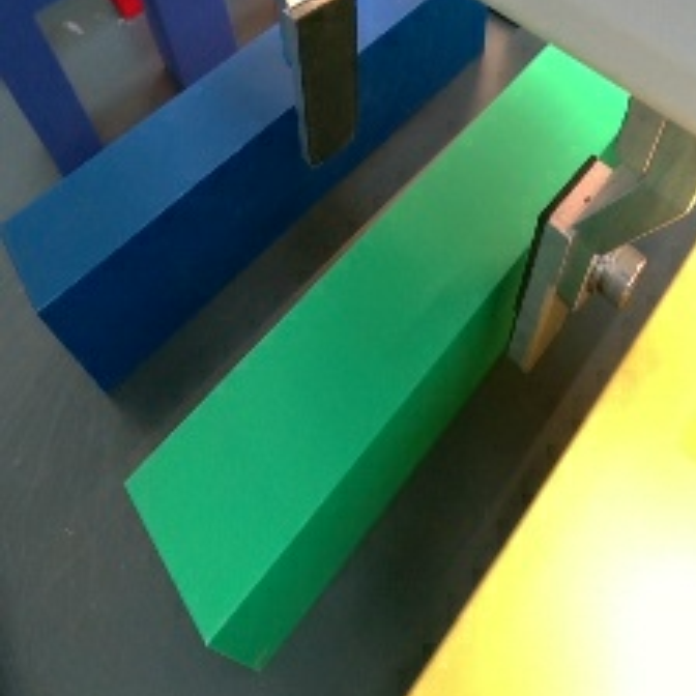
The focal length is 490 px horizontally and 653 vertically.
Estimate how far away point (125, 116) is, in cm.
23.6
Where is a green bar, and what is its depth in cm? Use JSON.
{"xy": [265, 489], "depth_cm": 11.0}
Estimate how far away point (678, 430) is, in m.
0.091
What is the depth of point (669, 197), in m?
0.086
